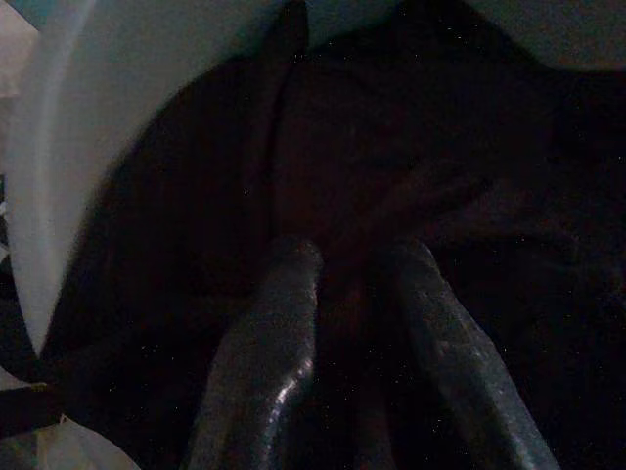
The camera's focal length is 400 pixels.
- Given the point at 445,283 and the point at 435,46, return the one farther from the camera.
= point at 435,46
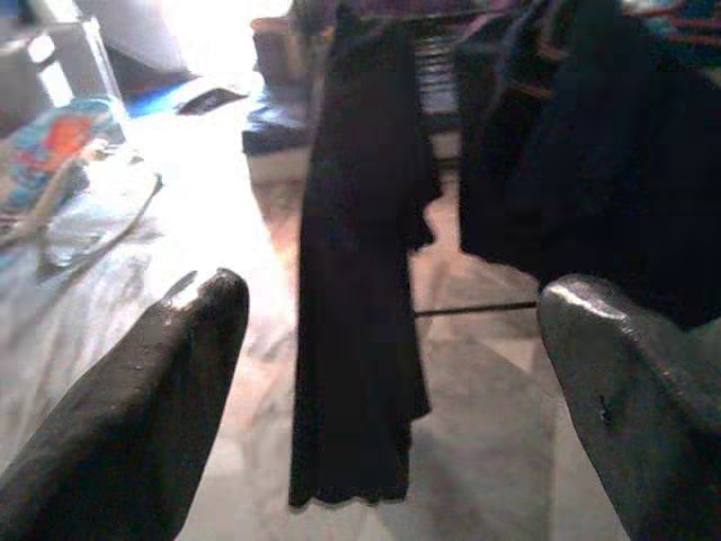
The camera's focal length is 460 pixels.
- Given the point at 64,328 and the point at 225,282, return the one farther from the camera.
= point at 64,328
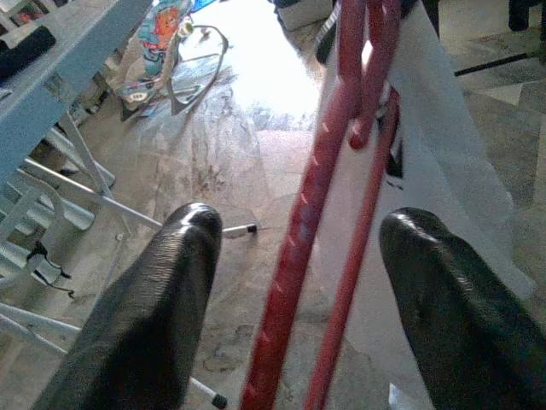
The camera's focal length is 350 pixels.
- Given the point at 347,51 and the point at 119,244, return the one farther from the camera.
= point at 119,244
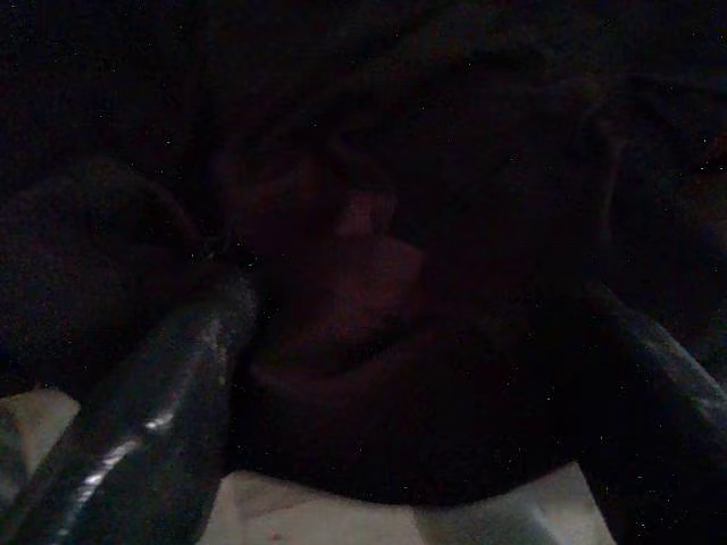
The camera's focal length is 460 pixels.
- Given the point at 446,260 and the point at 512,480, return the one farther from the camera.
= point at 446,260
